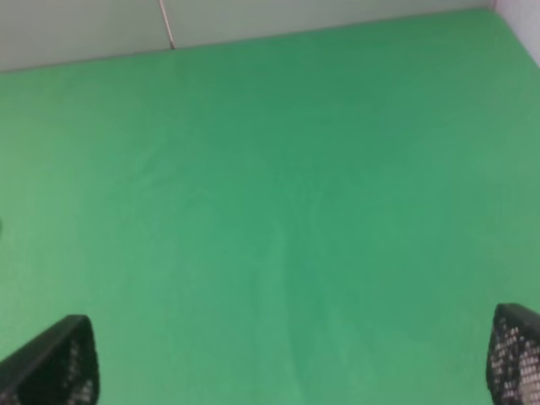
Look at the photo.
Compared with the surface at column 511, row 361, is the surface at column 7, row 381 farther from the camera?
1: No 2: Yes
1: No
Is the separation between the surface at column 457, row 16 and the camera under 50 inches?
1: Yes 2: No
1: Yes
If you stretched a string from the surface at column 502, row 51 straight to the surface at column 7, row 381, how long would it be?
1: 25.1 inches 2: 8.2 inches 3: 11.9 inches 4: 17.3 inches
1: 25.1 inches
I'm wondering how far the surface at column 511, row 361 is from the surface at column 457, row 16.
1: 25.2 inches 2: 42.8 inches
1: 25.2 inches
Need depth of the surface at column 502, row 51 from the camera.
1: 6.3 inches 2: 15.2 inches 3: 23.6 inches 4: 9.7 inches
3: 23.6 inches
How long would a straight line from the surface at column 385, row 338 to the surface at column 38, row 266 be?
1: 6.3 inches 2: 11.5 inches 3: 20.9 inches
2: 11.5 inches
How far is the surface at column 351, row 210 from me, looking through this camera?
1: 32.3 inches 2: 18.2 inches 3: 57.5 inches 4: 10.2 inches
2: 18.2 inches
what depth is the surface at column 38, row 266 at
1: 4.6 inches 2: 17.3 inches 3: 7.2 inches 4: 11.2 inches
2: 17.3 inches
